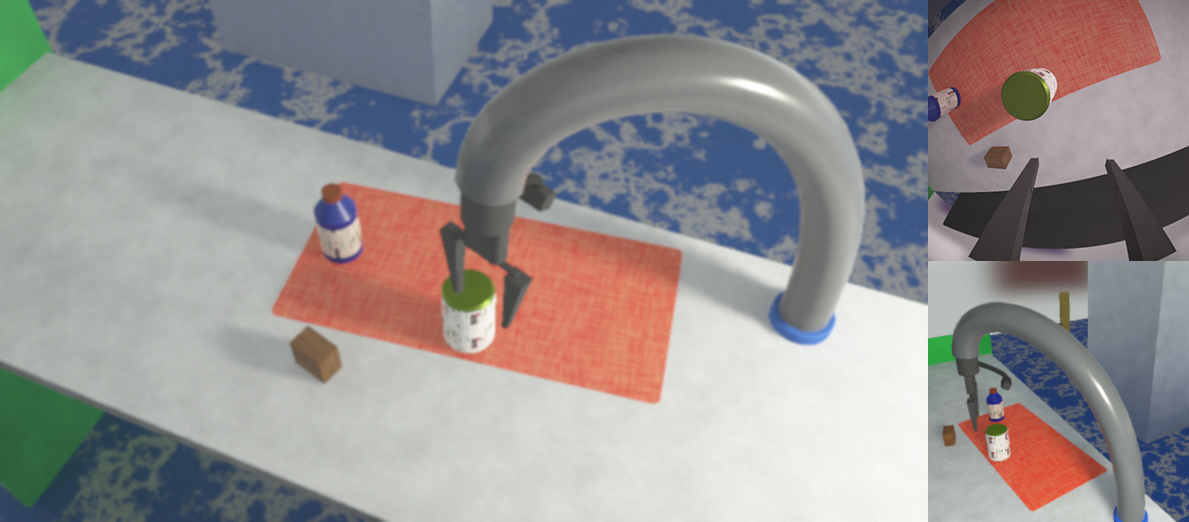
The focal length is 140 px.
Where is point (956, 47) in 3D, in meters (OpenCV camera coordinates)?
(-0.260, -0.212, 0.236)

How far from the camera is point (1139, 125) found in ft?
0.992

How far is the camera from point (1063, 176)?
0.397 m

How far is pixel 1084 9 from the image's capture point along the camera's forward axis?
0.639 feet

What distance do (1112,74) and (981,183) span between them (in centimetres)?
57.9

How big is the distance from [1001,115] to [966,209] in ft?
2.801

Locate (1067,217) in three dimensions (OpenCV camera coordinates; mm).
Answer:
(35, 368, 499)

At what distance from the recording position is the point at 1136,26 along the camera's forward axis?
0.196 meters

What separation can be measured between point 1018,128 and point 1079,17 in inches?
11.44

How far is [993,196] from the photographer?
0.749 metres

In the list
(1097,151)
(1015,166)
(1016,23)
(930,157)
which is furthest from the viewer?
(930,157)

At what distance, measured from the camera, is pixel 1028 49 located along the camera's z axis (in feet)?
0.798

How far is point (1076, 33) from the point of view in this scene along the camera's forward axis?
22.1 cm

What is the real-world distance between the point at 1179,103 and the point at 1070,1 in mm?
359

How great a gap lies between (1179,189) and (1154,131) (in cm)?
35.6

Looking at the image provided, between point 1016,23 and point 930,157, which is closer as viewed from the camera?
point 1016,23

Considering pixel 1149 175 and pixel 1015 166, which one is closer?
pixel 1015 166

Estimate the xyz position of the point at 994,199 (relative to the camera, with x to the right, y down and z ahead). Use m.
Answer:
(-0.406, 0.430, 0.724)

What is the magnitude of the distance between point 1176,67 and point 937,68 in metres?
0.639

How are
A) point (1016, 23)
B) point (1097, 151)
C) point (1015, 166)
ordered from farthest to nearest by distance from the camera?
point (1015, 166)
point (1097, 151)
point (1016, 23)

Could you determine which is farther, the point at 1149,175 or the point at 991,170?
the point at 1149,175

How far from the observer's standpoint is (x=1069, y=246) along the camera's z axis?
0.374m

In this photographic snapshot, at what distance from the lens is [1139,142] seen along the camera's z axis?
32.5cm
